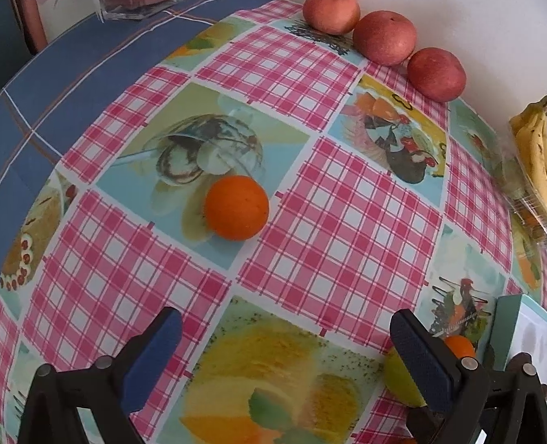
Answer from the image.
**Need depth of pixel column 133, row 293 from the camera.**
approximately 12.3 cm

**Out of pixel column 393, row 160 and pixel column 145, row 259, which is closer in?**
pixel column 145, row 259

**Pixel column 386, row 125 is how far from the camera?**
approximately 19.2 cm

**Check if pixel column 133, row 117 is closer to camera than pixel column 446, row 180.**
yes

**what is distance of pixel column 344, row 158 to the camera**
approximately 17.3 cm

**Estimate the true distance between pixel column 344, row 158 and pixel column 133, row 293.**
approximately 16.5 cm

